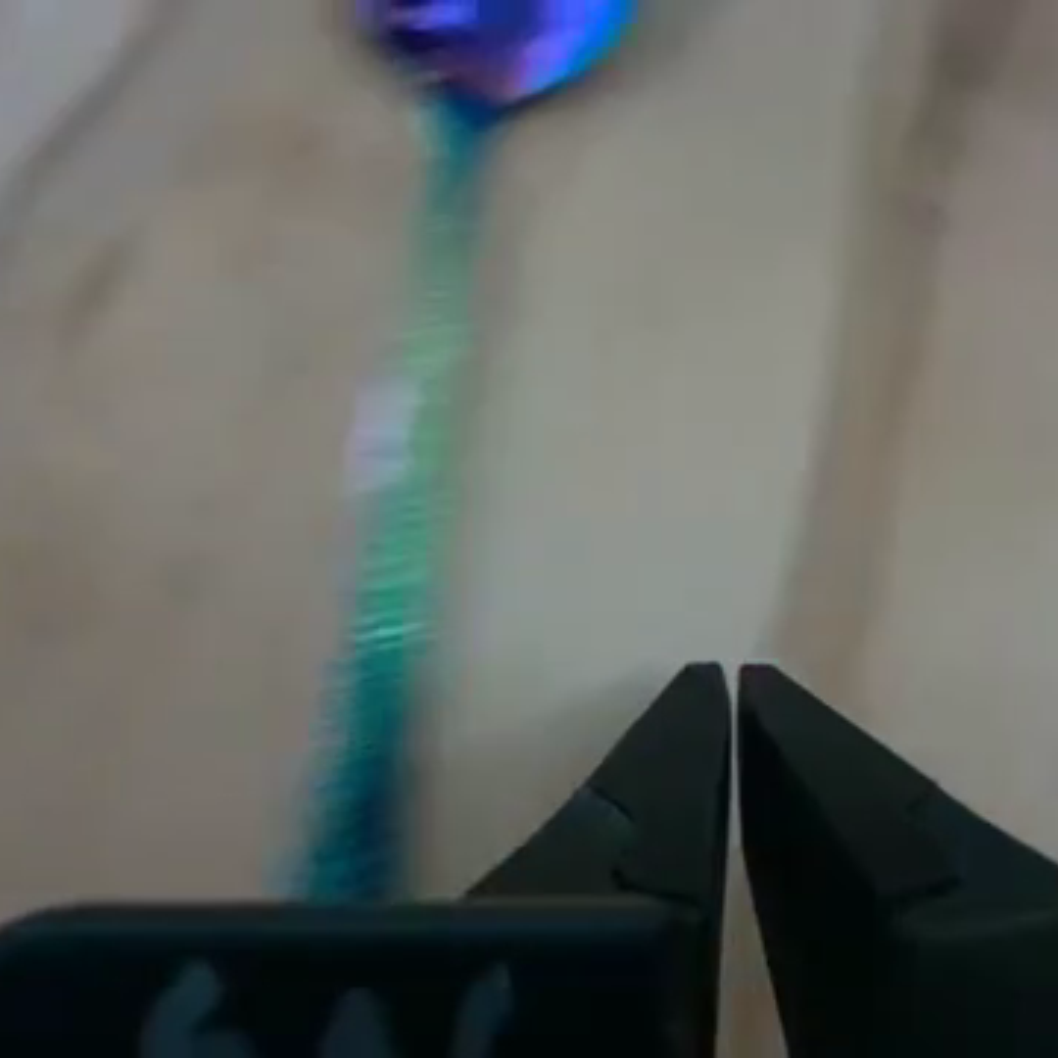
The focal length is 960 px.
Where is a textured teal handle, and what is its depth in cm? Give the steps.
Position in the image: (407, 407)
Opposite edges: (357, 497), (447, 509)
Size in pixels = sqrt((447 - 357)^2 + (509 - 497)^2) = 91 px
Real size: about 1.0 cm
Distance from the camera = focal length * real size / size in pixels = 960 * 1.0 / 91 = 10.5 cm
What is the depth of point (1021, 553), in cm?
13.3
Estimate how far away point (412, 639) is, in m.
0.107
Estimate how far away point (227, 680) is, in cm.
10.1
